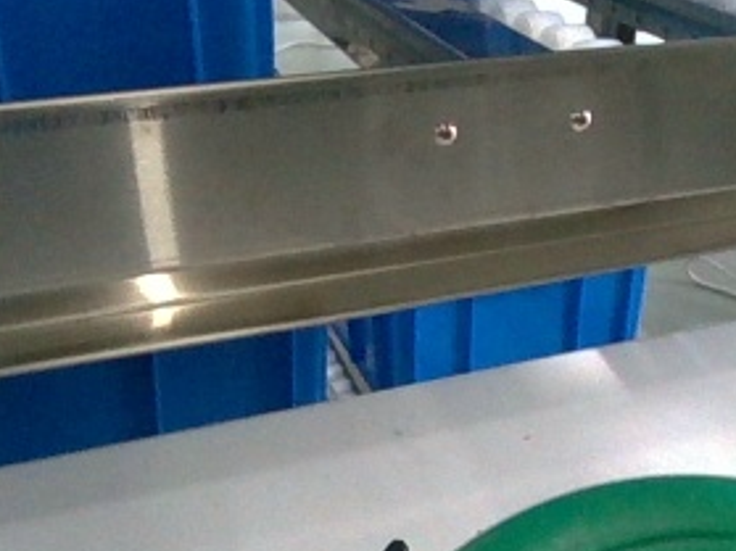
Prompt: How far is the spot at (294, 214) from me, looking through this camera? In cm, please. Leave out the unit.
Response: 40.1

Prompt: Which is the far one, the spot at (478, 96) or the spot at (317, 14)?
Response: spot at (317, 14)

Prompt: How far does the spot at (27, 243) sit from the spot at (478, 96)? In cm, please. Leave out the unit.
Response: 16.9

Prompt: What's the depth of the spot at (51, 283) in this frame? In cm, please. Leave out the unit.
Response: 38.4

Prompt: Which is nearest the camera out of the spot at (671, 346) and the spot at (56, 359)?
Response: spot at (56, 359)

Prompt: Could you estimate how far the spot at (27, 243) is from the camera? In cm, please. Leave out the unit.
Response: 37.3

